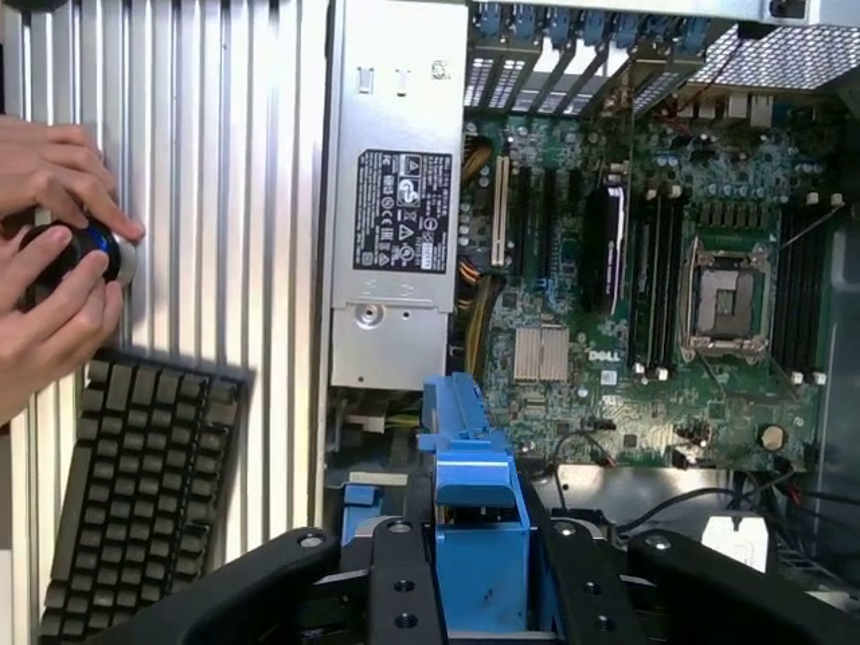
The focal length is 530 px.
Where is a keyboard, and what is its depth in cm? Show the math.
Position in the image: (135, 496)
Edges: (67, 495), (213, 524)
Size in the image = √((213 − 67)² + (524 − 495)²) = 149 px
Actual size ≈ 11.8 cm
Depth = focal length × actual size ÷ size in the image = 530 × 11.8 ÷ 149 = 42.0 cm
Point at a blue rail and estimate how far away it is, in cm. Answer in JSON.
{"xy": [472, 523], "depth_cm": 11.7}
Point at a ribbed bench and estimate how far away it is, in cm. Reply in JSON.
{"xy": [268, 202], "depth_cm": 45.3}
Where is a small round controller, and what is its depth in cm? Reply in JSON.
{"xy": [82, 254], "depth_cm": 40.1}
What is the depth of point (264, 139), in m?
0.449
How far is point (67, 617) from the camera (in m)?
0.435
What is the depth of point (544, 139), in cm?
43.5
